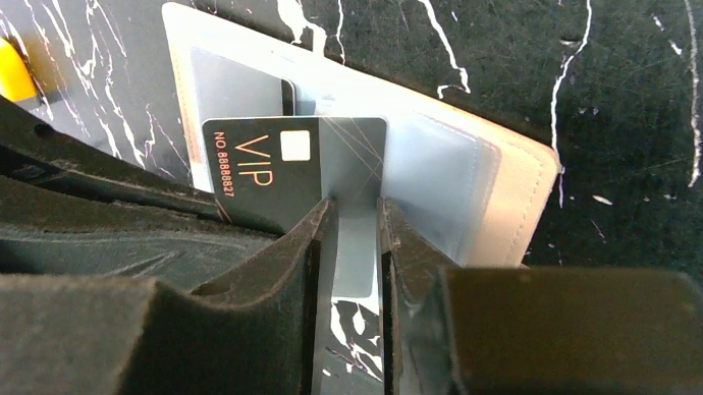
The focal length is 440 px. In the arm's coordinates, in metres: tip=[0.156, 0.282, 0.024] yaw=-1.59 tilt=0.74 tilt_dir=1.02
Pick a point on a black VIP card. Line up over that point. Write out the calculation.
Black VIP card: at (271, 167)
Where the gripper would land: (359, 203)
Offset right in the image ~ -0.023 m
Offset up in the image ~ 0.015 m
Image right, in the arm's axes = (cos(yaw), sin(yaw)) = (cos(-1.59), sin(-1.59)) = (-0.019, -1.000)
Image up, in the arm's axes = (-sin(yaw), cos(yaw)) = (1.000, -0.019)
Move = offset right * image right + offset up * image up = -0.023 * (-0.019, -1.000) + 0.015 * (1.000, -0.019) = (0.015, 0.023) m
Target = tip + move = (0.156, 0.282) + (0.015, 0.023) = (0.171, 0.305) m
Distance to move = sqrt(0.015**2 + 0.023**2) = 0.027 m
Already lined up (within 0.02 m)? 0.027 >= 0.02, so no
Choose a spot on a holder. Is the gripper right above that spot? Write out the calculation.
Holder: at (521, 202)
Where the gripper would land: (359, 203)
Offset right in the image ~ 0.051 m
Offset up in the image ~ 0.020 m
Image right, in the arm's axes = (cos(yaw), sin(yaw)) = (cos(-1.59), sin(-1.59)) = (-0.019, -1.000)
Image up, in the arm's axes = (-sin(yaw), cos(yaw)) = (1.000, -0.019)
Move = offset right * image right + offset up * image up = 0.051 * (-0.019, -1.000) + 0.020 * (1.000, -0.019) = (0.019, -0.051) m
Target = tip + move = (0.156, 0.282) + (0.019, -0.051) = (0.175, 0.231) m
Distance to move = sqrt(0.019**2 + (-0.051)**2) = 0.054 m
Lined up (within 0.02 m)? 0.054 >= 0.02, so no
